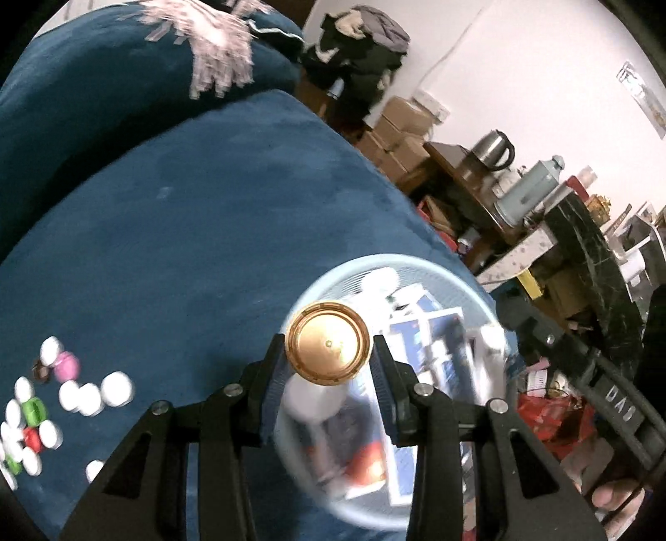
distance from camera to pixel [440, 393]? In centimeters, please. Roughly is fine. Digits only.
7
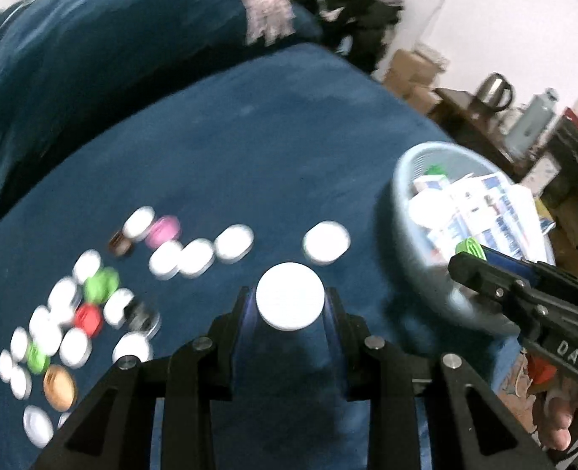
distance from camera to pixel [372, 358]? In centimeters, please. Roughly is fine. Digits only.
7
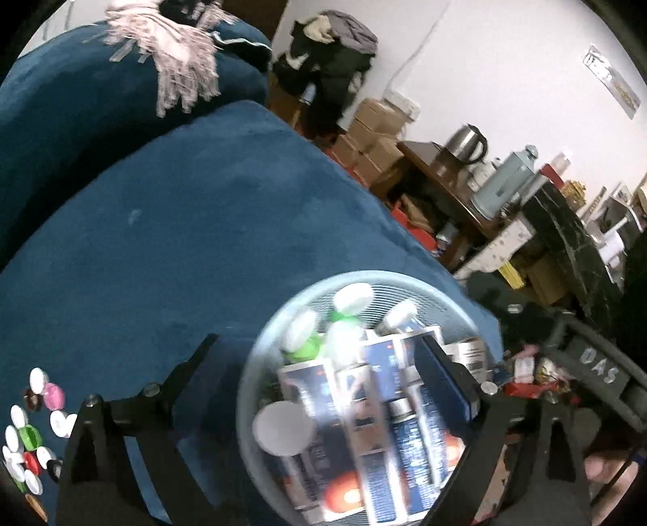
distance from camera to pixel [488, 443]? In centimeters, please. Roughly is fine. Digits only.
4
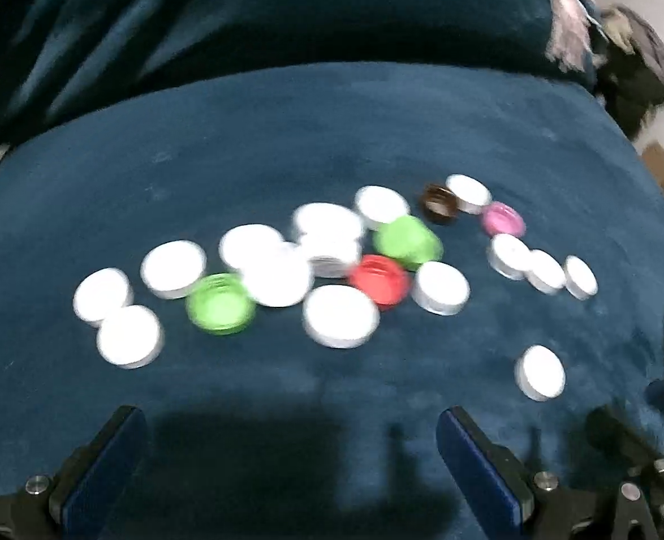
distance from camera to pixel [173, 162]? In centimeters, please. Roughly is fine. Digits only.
23
